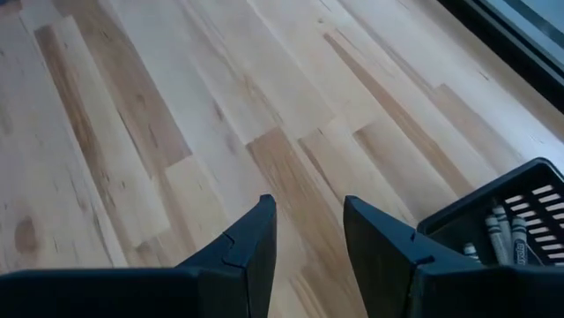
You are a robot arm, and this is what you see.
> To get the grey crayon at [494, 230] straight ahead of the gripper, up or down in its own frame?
down
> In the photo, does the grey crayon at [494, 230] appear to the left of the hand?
no
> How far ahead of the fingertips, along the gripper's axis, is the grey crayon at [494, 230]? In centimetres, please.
about 9.8 cm
